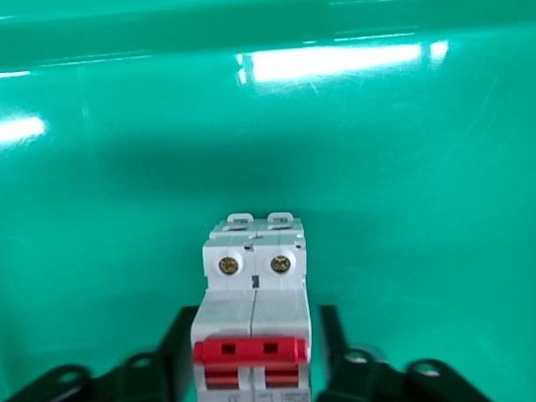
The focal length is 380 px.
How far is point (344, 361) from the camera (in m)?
0.114
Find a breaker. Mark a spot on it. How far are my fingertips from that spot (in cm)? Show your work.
Where the fingertips would meet: at (258, 324), depth ≈ 16.4 cm
Breaker: at (252, 332), depth ≈ 11.3 cm
Forward = object depth - fingertip depth = 11.3 - 16.4 = -5.1 cm
Right of the fingertips ≈ 0.1 cm
Down from the fingertips ≈ -1.6 cm
Straight-line distance = √(forward² + right² + down²) = √((-5.1)² + 0.1² + (-1.6)²) = 5.3 cm
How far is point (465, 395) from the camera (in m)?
0.095
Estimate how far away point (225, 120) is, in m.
0.163
